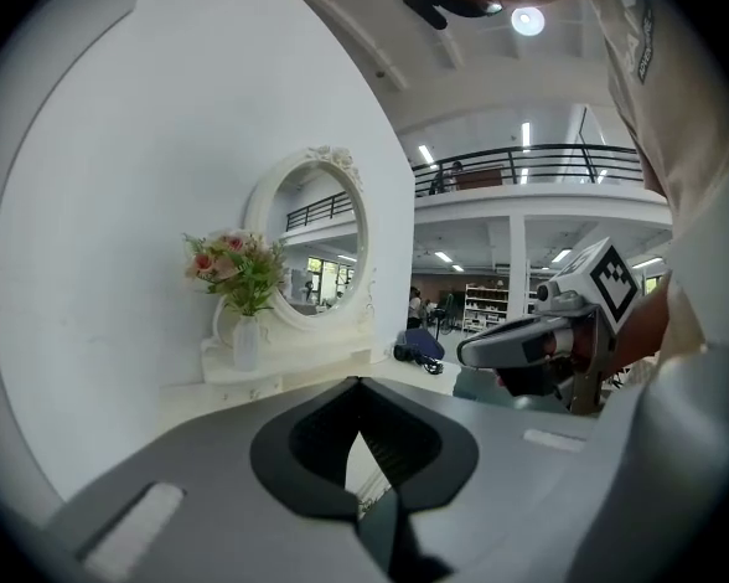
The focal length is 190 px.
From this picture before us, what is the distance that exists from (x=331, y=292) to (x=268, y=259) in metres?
0.38

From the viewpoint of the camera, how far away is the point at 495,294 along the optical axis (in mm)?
5682

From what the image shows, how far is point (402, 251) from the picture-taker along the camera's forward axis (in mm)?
1207

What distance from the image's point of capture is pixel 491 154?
2714mm

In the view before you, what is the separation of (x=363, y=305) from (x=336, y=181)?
55.4 centimetres

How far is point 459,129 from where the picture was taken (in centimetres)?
337.3

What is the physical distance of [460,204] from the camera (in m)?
2.83

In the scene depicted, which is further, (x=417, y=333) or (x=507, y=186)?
(x=507, y=186)

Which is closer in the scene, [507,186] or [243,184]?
[243,184]

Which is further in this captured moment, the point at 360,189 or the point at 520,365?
the point at 360,189

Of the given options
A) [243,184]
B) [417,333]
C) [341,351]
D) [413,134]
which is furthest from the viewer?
[413,134]

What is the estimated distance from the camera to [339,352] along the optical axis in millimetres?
594

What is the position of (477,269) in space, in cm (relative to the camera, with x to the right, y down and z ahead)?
(388.9, -73.8, 587.8)

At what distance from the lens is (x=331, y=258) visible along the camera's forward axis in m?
0.74

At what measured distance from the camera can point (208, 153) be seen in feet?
1.09

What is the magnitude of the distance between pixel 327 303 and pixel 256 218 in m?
0.41

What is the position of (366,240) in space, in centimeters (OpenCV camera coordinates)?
(0.9, -23.2, 82.2)

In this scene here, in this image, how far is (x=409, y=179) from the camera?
4.301 ft

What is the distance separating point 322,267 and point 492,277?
6.83 meters

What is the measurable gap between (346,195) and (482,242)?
4323 mm

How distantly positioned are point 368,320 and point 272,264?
56.1cm

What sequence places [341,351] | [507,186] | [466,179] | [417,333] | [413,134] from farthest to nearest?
[413,134] → [466,179] → [507,186] → [417,333] → [341,351]

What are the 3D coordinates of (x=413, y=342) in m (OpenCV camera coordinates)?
(0.338, 0.354, 1.244)
